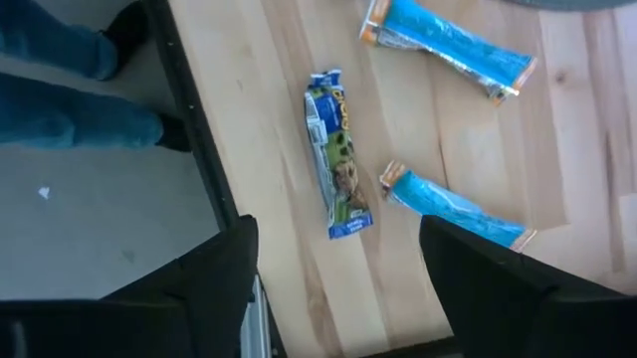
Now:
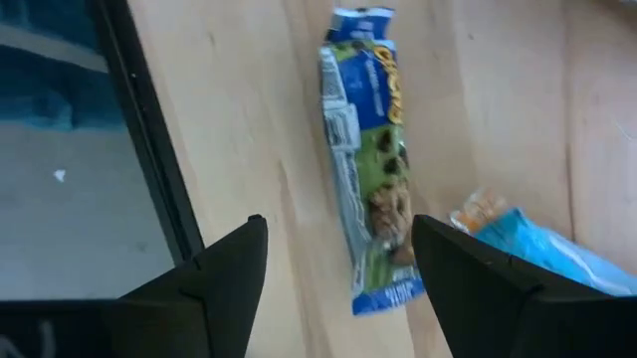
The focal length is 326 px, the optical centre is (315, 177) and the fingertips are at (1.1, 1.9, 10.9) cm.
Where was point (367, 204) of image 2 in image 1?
[333, 172]
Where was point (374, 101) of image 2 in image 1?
[334, 118]
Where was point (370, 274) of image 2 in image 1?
[337, 213]
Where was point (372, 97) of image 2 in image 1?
[333, 116]
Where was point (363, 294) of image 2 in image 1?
[334, 225]
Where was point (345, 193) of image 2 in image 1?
[321, 167]
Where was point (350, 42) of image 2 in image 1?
[320, 88]
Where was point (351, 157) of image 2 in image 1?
[323, 148]
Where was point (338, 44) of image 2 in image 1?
[314, 89]
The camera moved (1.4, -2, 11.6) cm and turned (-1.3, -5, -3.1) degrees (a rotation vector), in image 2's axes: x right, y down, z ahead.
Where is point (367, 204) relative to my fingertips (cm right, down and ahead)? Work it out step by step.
Same point in image 1: (333, 172)
Lens distortion: small
With the camera's turn undone = (333, 172) rotated by (1.3, 5, 3.1) degrees = (362, 166)
Parallax in y = 166 - 204 = -38 px
Pixels from centre = 166 - 177 = -11 px
Depth = (focal length × move down - pixels from centre × move ahead) / parallax = (326 × (-2) - (-11) × 11.6) / (-38) = (-652 - (-127.6)) / (-38) = -524.4 / (-38) = 13.8 cm
Right of the camera = (x - centre x) × depth / focal length = (367 - 315) × 13.8 / 326 = 2.2 cm
Down from the camera = (y - centre y) × depth / focal length = (204 - 177) × 13.8 / 326 = 1.1 cm
Offset = (right, down, depth) - fingertips = (2.2, 1.1, 13.8) - (1.1, 1.9, 10.9) = (1.1, -0.8, 2.9) cm
Is that point where the fingertips would close? no
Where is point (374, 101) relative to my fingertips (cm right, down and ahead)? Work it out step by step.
Same point in image 1: (334, 118)
Lens distortion: small, but the shift is too small to rely on once the turn is undone
Depth ≈ 12.5 cm
Right of the camera = (x - centre x) × depth / focal length = (374 - 315) × 12.5 / 326 = 2.3 cm
Down from the camera = (y - centre y) × depth / focal length = (101 - 177) × 12.5 / 326 = -2.9 cm
Offset = (right, down, depth) - fingertips = (2.3, -2.9, 12.5) - (1.1, 1.9, 10.9) = (1.2, -4.8, 1.6) cm
Is that point where the fingertips would close? no
